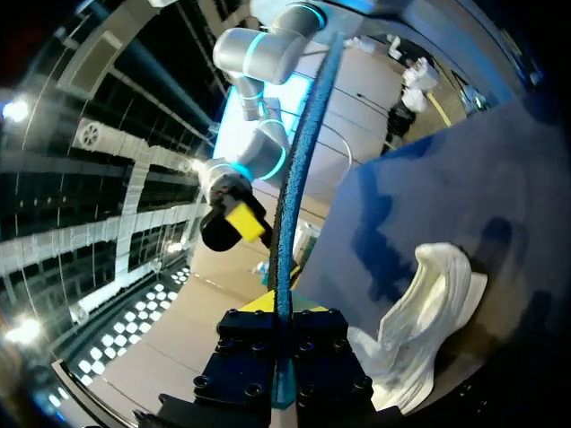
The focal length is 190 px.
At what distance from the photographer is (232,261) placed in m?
2.532

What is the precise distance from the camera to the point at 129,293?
176.31 inches

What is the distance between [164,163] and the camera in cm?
468.5

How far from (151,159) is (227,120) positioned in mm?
4211

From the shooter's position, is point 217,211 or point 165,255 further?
point 165,255

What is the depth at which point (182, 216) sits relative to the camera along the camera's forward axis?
245.63 inches

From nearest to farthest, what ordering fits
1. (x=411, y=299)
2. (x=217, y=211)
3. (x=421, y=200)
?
(x=411, y=299) → (x=217, y=211) → (x=421, y=200)

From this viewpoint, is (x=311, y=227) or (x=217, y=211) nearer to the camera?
(x=217, y=211)

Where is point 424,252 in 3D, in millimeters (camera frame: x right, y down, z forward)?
(156, 42, 169)

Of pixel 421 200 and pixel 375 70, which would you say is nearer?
pixel 421 200

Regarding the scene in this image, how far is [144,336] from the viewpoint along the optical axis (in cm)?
130.9

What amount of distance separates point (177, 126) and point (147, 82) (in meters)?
1.867

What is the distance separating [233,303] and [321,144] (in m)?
2.500

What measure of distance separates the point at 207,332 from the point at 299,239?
164.4 cm

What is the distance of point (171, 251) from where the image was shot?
21.376 ft

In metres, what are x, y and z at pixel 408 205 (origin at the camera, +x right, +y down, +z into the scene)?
(0.299, -0.024, 0.394)

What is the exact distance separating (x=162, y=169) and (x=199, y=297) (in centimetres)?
437.6

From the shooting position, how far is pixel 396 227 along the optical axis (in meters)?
0.411

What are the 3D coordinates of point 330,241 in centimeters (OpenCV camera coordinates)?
(20.1, 12.3, 82.1)

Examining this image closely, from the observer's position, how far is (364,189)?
2.255 feet

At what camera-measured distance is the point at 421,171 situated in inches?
14.69

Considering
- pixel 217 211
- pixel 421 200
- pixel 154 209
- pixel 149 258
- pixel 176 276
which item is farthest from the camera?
pixel 176 276

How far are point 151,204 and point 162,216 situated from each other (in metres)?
0.706
